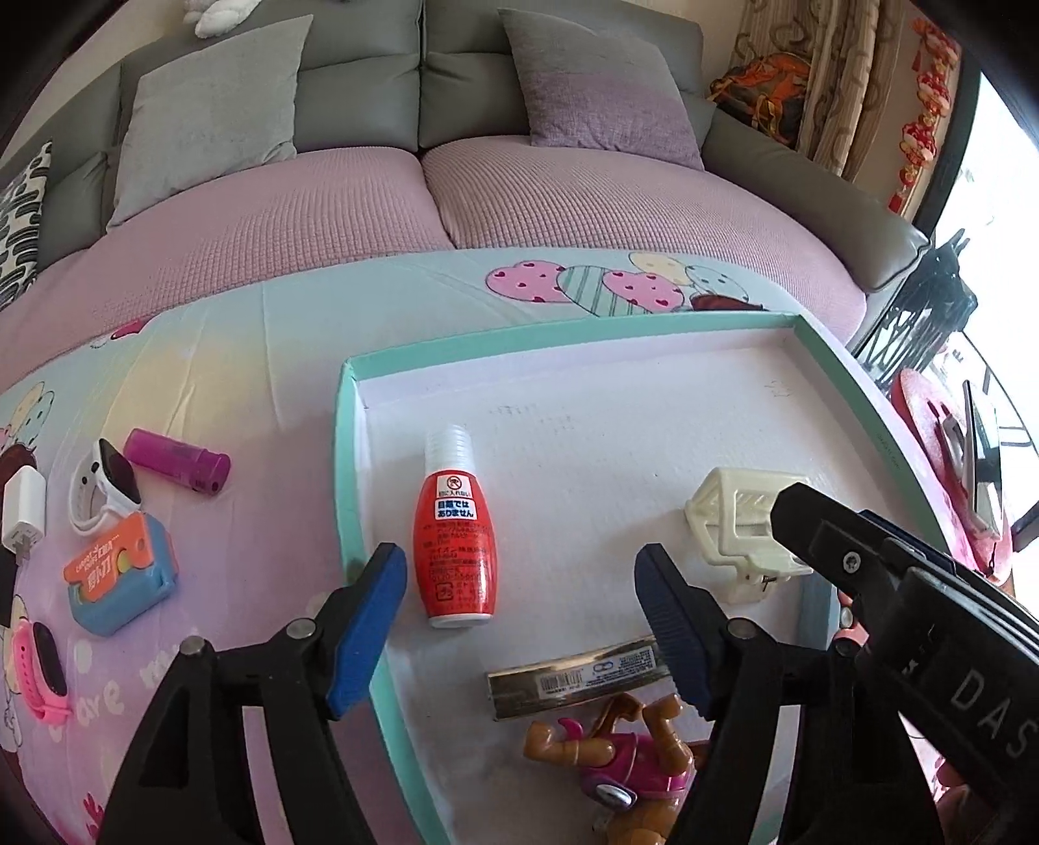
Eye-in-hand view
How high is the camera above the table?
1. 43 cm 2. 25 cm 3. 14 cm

3

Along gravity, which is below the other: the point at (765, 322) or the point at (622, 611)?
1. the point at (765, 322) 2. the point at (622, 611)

2

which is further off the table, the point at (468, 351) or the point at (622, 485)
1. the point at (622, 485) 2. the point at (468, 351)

2

